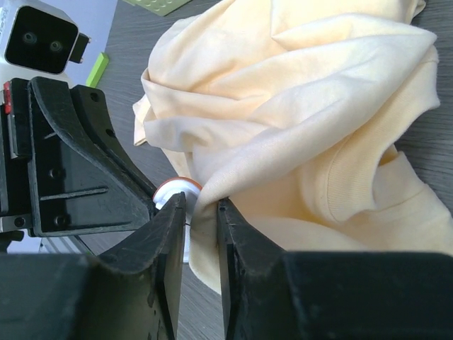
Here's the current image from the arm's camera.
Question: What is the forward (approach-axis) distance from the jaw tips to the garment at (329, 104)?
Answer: 0.047m in the pointing direction.

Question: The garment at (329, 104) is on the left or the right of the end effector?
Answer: Right!

